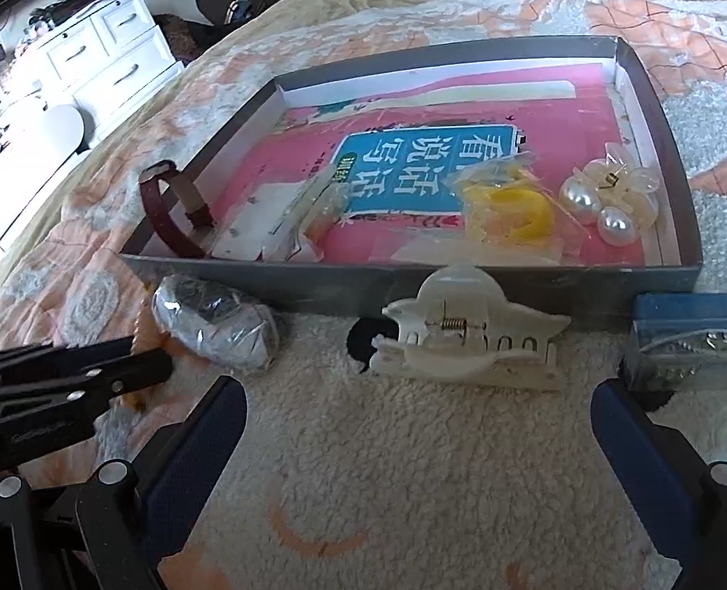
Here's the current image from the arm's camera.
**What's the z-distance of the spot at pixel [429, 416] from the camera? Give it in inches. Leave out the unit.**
6.0

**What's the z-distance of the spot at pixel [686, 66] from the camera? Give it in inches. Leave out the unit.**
9.0

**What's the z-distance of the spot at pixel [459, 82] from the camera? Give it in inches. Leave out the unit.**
11.8

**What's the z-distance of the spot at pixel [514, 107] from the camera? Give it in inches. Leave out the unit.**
10.3

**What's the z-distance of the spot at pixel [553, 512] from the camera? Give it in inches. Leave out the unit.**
4.3

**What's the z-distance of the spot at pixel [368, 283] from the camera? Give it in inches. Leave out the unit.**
6.6

